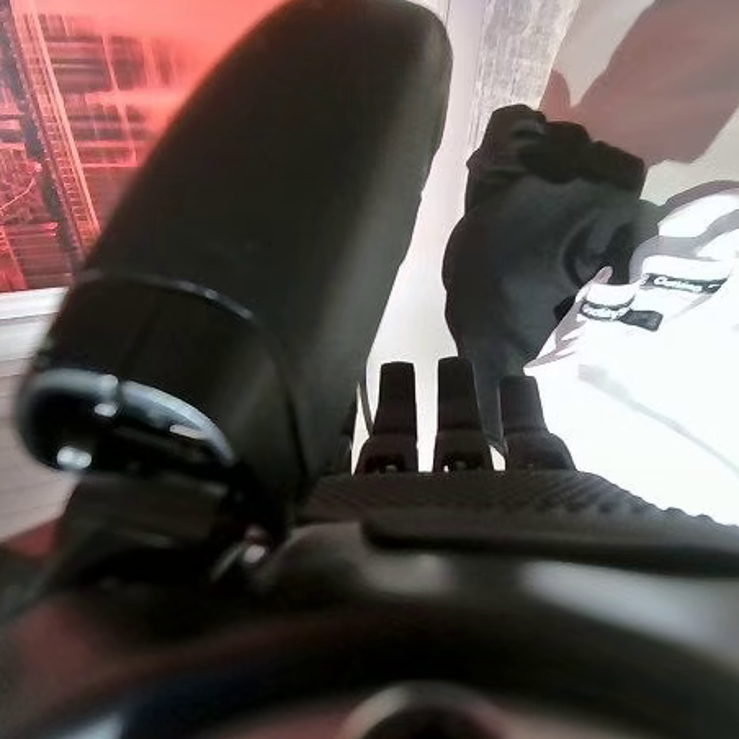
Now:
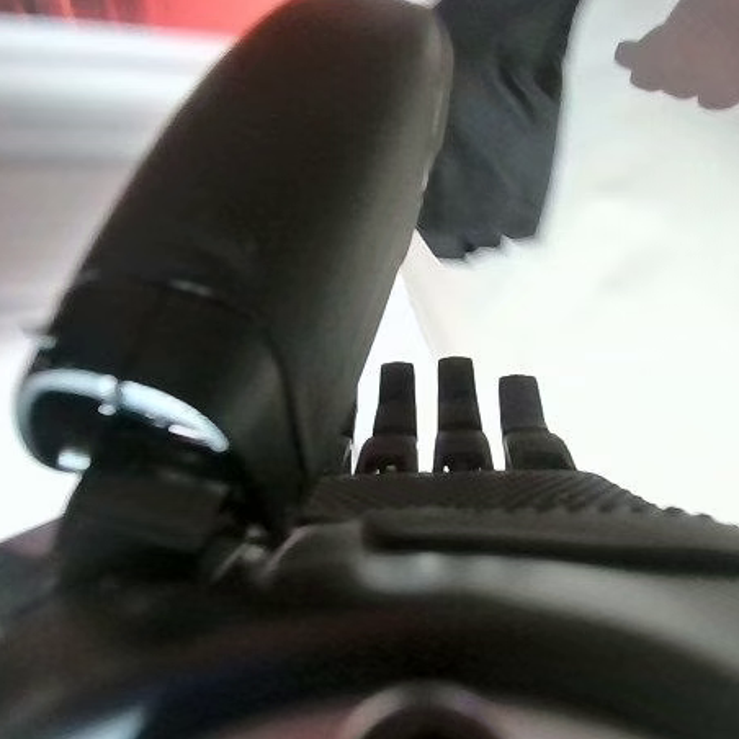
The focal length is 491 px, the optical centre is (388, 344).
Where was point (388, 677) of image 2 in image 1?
on the gripper
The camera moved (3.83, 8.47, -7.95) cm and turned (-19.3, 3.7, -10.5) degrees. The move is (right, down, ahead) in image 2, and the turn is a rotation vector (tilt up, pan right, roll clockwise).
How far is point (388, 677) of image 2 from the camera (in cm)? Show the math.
Match in image 1: it moves with the camera, so can't triangulate
Depth by eye ≈ 4.6 cm
